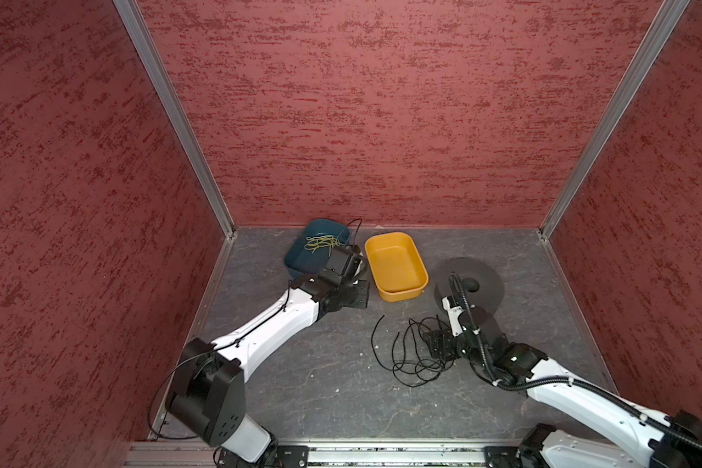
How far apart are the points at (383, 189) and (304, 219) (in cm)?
32.2
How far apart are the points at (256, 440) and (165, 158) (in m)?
0.760
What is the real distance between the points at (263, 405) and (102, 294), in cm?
44.3
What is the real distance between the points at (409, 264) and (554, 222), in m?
0.574
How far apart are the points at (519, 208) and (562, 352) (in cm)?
51.6
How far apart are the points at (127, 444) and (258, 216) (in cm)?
76.9
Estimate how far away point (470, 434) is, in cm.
80.6
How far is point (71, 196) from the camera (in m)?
0.620
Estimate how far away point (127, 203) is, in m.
0.763
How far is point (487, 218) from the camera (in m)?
1.239
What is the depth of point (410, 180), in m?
1.097
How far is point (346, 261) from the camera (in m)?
0.660
